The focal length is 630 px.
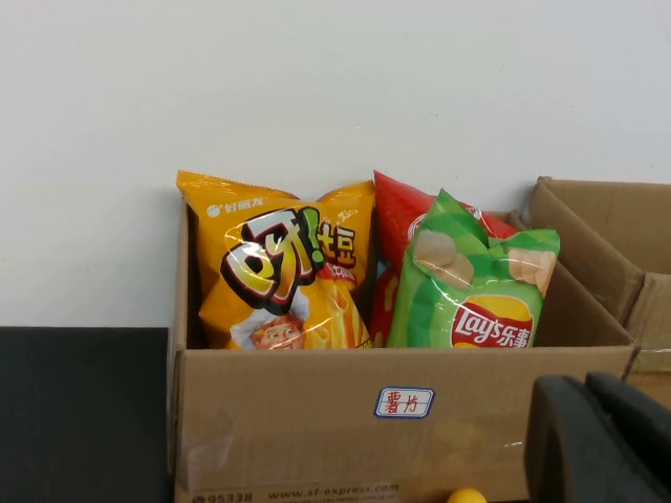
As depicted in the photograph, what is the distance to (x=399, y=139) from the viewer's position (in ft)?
1.875

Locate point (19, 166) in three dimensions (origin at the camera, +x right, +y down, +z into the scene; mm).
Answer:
(-263, -79, 539)

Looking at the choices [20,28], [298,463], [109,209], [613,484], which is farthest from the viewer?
[109,209]

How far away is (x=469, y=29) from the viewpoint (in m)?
0.530

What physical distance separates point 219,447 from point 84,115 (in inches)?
11.63

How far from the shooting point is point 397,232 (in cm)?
54.3

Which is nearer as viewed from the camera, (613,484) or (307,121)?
(613,484)

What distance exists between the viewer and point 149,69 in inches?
20.14

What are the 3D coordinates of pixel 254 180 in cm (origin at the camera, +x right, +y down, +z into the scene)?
(-7.0, -7.2, 57.2)

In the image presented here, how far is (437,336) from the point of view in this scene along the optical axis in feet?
1.491

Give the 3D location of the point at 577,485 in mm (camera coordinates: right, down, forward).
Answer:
(29, 27, 77)

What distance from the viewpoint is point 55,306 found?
24.16 inches

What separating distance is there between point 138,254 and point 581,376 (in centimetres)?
39.6

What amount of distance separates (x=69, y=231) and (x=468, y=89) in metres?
0.377

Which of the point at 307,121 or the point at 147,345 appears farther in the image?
the point at 147,345

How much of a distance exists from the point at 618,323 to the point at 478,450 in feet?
0.458

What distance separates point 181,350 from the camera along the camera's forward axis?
37.5 centimetres

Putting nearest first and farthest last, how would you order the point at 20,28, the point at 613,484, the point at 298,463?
the point at 613,484, the point at 298,463, the point at 20,28

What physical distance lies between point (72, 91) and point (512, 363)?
0.396 meters

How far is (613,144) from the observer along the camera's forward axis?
60.7 centimetres

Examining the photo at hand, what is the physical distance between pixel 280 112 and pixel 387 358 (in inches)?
9.83

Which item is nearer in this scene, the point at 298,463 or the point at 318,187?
the point at 298,463

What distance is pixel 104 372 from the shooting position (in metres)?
0.580
